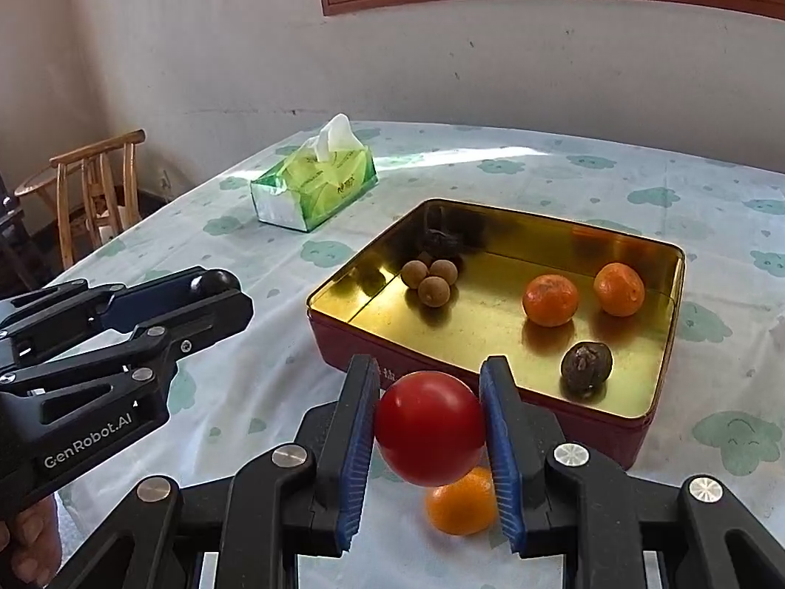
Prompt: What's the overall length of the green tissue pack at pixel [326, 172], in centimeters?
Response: Estimated 15.8 cm.

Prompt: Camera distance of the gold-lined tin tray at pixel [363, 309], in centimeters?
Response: 37.5 cm from the camera.

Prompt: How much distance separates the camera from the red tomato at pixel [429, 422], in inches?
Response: I'd estimate 3.9 in.

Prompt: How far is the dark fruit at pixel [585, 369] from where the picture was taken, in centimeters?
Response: Approximately 27.2 cm.

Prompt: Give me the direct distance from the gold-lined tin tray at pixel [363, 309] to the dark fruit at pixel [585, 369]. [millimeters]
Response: About 188 mm.

